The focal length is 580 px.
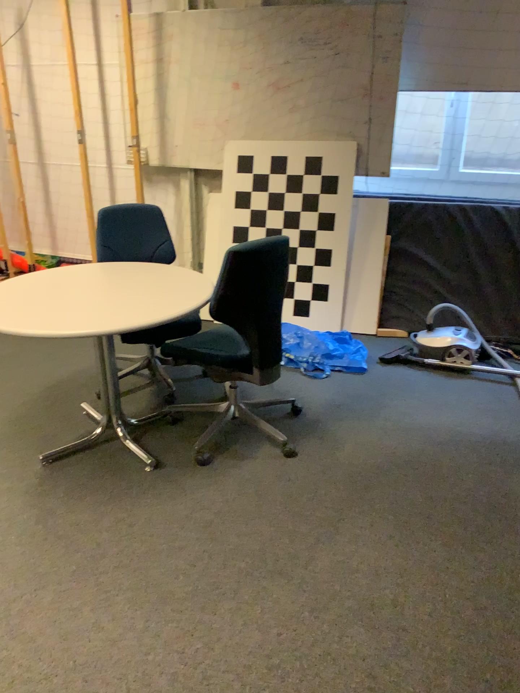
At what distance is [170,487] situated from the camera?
2.37 m

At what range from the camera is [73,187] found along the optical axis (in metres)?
4.86

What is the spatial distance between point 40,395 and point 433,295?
8.43 ft

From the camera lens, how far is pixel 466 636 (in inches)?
67.5

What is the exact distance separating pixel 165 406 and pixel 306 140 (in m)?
2.09

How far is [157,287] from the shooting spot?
252 centimetres

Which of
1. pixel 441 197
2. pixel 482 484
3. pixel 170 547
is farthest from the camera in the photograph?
pixel 441 197

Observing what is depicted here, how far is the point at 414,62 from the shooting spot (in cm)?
366

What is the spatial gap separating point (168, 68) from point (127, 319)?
269cm

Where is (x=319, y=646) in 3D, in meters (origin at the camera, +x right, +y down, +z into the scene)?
(0.18, 0.90, 1.68)

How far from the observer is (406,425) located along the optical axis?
2852mm

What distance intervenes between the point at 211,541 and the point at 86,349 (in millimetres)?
1927

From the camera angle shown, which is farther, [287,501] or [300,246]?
[300,246]

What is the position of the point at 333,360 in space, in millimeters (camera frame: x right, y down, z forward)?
(443, 126, 3438)

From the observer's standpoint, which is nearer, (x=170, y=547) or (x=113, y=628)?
(x=113, y=628)

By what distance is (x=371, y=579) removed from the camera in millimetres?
1918

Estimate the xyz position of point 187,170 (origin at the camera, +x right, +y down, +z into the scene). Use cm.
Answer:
(-54, -126, 431)

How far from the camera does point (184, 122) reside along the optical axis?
416 cm

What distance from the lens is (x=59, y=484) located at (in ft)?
7.78

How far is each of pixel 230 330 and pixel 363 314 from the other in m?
1.57

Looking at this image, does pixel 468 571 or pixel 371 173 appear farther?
pixel 371 173

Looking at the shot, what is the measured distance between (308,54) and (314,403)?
7.45ft

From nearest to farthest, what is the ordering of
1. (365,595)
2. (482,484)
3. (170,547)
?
1. (365,595)
2. (170,547)
3. (482,484)
